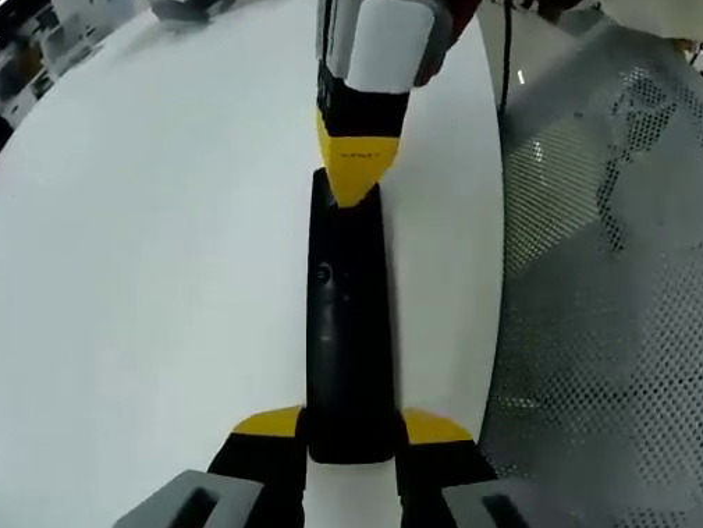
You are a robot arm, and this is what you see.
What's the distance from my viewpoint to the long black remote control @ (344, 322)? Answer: Somewhere near 5.0 inches.
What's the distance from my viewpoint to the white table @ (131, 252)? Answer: Somewhere near 6.1 inches.
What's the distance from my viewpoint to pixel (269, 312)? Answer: Somewhere near 5.5 inches.
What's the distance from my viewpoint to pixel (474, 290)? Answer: Somewhere near 5.6 inches.
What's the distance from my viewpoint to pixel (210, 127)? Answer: Somewhere near 7.8 inches.
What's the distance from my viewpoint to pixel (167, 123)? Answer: Somewhere near 8.2 inches.
